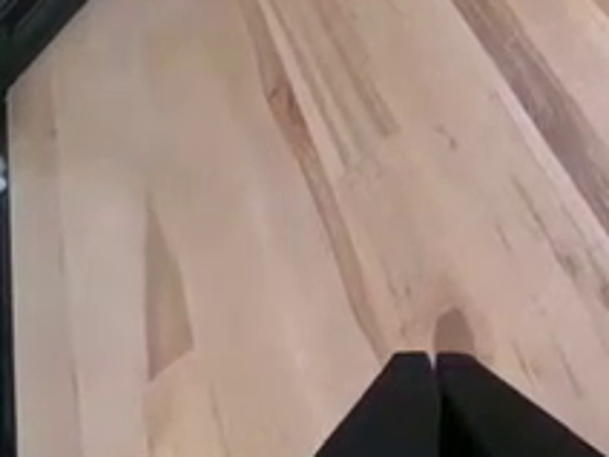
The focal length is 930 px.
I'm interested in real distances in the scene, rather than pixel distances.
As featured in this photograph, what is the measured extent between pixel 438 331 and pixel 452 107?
9.7cm

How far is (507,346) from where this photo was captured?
0.308 meters

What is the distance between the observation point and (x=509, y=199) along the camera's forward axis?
0.333 metres

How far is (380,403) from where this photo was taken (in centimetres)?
9.1

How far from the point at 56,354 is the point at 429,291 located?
25.0cm

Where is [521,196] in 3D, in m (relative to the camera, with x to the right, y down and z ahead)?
(0.077, -0.011, 0.329)

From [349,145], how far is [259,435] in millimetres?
130

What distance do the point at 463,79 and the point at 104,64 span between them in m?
0.322

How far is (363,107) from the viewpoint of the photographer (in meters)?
0.416

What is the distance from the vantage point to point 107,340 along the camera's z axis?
18.94 inches

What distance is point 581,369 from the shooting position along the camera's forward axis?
0.932 feet

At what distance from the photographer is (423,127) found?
1.253ft

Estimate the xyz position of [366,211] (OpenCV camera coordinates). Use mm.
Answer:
(26, -7, 385)

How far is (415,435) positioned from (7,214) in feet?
1.933

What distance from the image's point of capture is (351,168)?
0.403 metres

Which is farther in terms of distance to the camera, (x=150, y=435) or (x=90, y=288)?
(x=90, y=288)

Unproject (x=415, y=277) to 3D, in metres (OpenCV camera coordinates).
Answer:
(0.042, 0.018, 0.349)

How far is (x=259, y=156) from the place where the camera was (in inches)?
18.00

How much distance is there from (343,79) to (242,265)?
0.098 m
